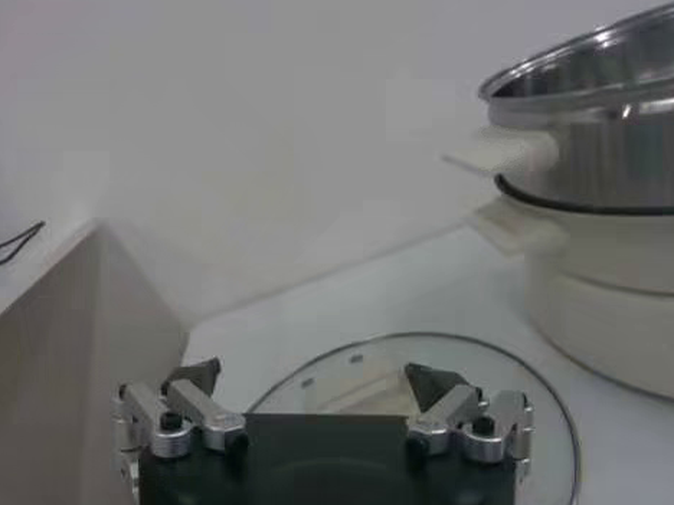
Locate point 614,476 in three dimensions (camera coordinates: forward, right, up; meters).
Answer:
(0.307, 0.171, -0.139)

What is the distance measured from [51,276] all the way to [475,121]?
0.633m

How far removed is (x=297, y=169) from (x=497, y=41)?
0.968ft

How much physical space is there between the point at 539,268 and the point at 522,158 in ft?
0.382

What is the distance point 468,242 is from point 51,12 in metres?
0.596

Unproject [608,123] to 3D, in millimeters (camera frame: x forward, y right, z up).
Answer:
(268, 146, 70)

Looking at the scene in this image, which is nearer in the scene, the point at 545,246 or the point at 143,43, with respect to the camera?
the point at 545,246

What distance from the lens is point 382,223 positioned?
683 millimetres

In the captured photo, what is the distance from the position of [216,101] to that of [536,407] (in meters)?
0.495

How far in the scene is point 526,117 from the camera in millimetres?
313

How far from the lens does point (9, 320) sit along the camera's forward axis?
0.666 m

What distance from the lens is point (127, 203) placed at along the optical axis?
632 millimetres

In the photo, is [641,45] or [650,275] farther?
[641,45]

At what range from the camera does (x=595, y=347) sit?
36.1 cm

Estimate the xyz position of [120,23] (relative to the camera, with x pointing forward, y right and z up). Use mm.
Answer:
(555, -266, 280)

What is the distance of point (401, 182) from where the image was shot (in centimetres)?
66.5

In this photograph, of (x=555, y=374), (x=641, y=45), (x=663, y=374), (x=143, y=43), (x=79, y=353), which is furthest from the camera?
(x=79, y=353)

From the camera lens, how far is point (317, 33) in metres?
0.587

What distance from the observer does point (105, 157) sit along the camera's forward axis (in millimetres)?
609

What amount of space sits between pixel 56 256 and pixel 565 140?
0.509m

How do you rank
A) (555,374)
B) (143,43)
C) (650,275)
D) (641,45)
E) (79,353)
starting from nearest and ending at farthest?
(650,275), (555,374), (641,45), (143,43), (79,353)

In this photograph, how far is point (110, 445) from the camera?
763 mm

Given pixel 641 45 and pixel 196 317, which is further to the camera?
pixel 196 317
